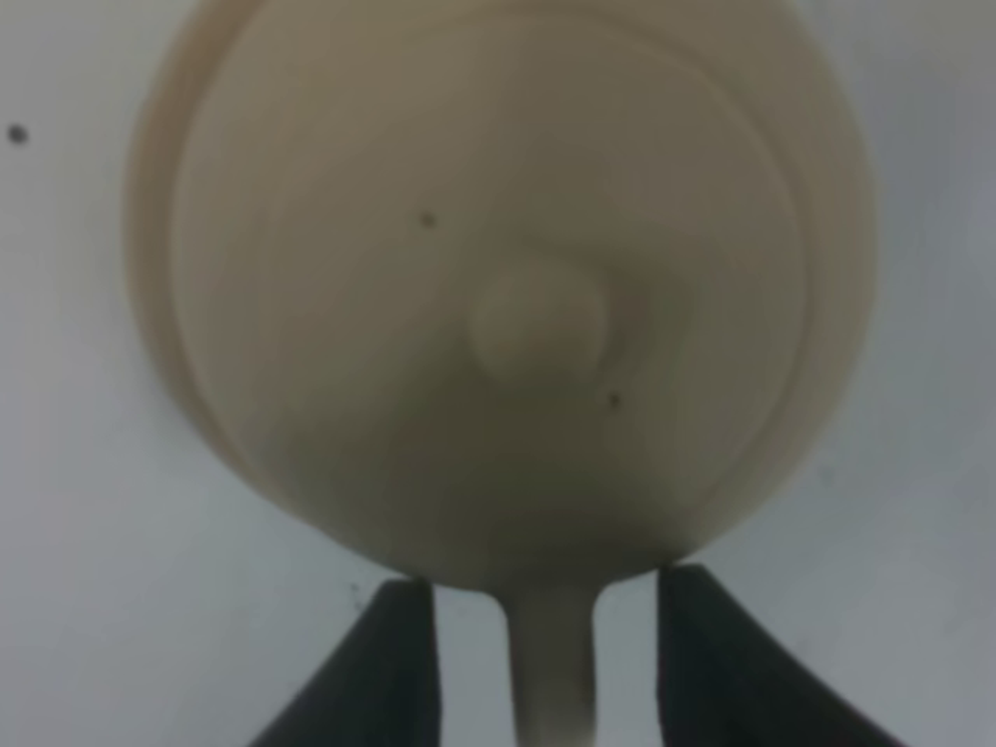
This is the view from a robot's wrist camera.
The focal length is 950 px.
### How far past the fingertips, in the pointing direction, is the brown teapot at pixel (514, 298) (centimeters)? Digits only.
2.7

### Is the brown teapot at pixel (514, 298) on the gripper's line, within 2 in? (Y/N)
Y

